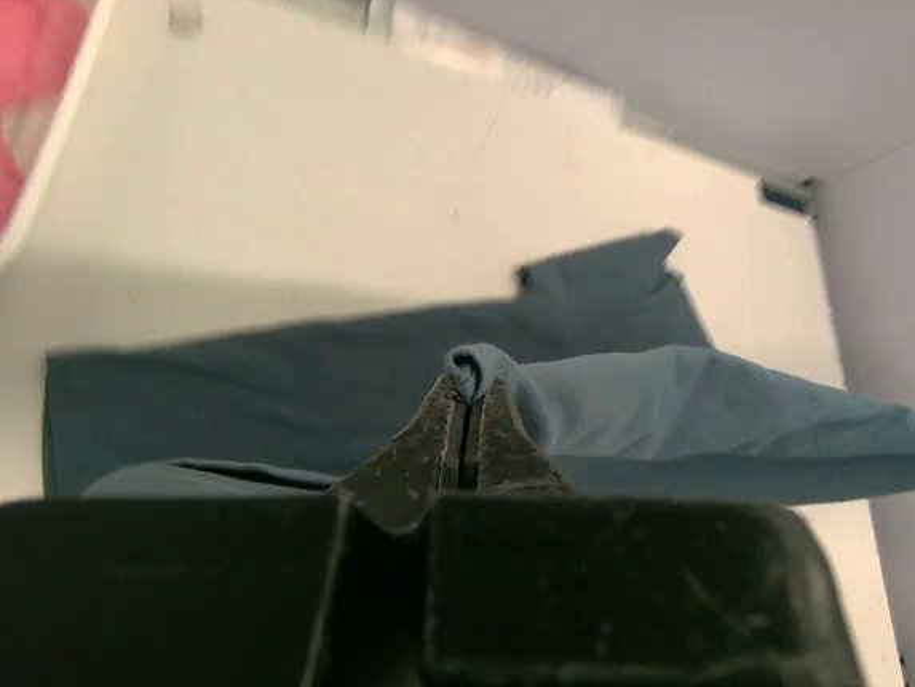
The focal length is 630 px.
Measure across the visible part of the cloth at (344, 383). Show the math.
Real size ≈ 60.5 cm
Edges: (44, 444), (694, 314)
Apparent size = √((694 - 44)² + (444 - 314)²) = 663 px
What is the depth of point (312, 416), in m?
0.46
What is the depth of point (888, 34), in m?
0.68
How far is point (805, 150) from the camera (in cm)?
89.0
